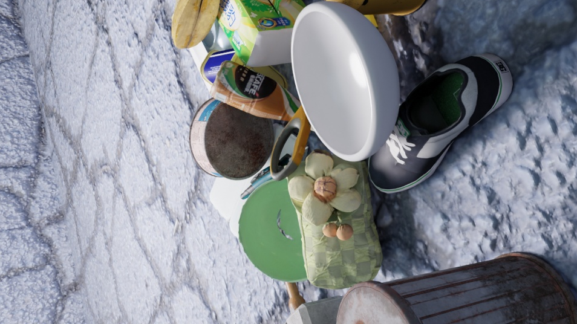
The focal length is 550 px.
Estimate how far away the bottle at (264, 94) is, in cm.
79.9
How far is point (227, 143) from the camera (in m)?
0.832
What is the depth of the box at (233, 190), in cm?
93.0
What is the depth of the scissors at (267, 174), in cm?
84.7
